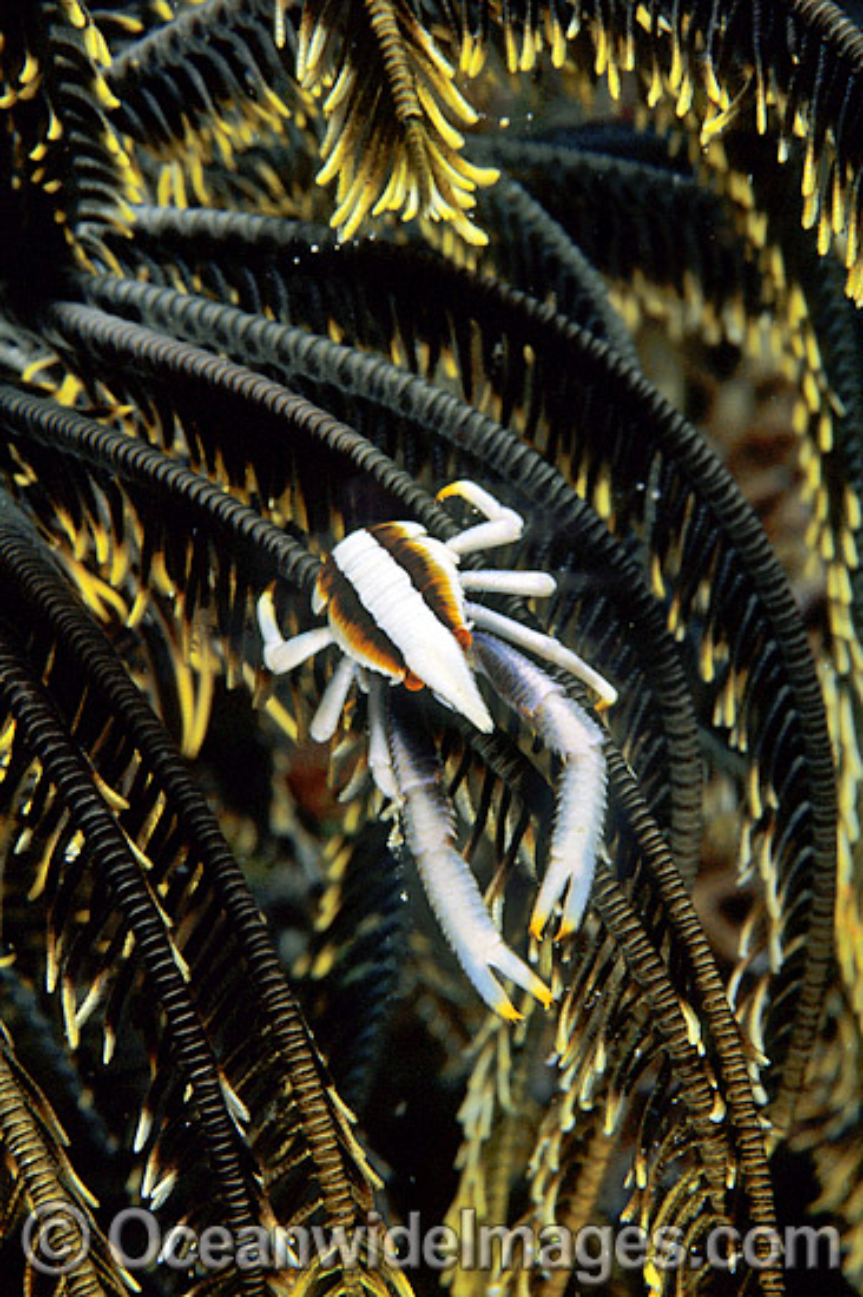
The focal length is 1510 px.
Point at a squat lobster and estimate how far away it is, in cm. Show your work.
Position in the image: (446, 656)
Edge pixels: (385, 524), (550, 1001)
Size in pixels = sqrt((550 - 385)^2 + (1001 - 524)^2) = 505 px
Actual size ≈ 3.0 cm
Depth = focal length * actual size / size in pixels = 1510 * 3.0 / 505 = 9.0 cm
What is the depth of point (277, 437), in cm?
10.0
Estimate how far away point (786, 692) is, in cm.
10.8
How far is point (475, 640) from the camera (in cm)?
9.3
